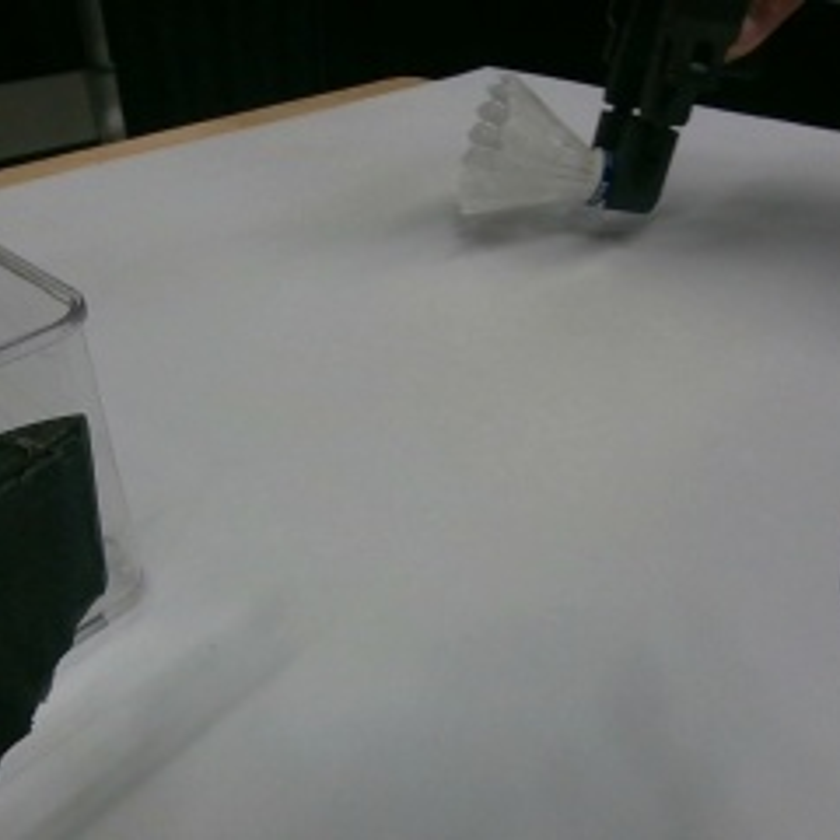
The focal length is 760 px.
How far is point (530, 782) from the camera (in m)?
0.15
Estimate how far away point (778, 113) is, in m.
0.66
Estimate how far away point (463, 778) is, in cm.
15.4
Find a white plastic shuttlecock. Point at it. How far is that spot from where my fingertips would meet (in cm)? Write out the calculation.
Where the fingertips would meet: at (467, 470), depth ≈ 11.4 cm
White plastic shuttlecock: at (533, 166), depth ≈ 34.8 cm
Ahead = object depth − fingertip depth = 34.8 − 11.4 = 23.4 cm
Right of the fingertips ≈ 5.0 cm
Down from the fingertips ≈ -12.4 cm
Straight-line distance = √(ahead² + right² + down²) = √(23.4² + 5.0² + (-12.4)²) = 27.0 cm
